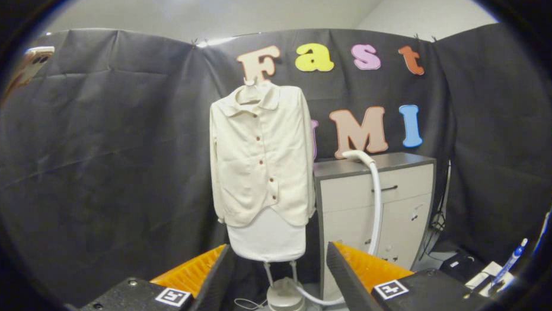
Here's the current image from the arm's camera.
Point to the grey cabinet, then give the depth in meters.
<388, 195>, 0.65 metres
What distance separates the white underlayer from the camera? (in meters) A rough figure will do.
0.74
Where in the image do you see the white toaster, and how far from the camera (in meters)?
no white toaster in view
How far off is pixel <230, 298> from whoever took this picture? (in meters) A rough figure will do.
0.96
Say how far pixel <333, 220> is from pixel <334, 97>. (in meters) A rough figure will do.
0.78
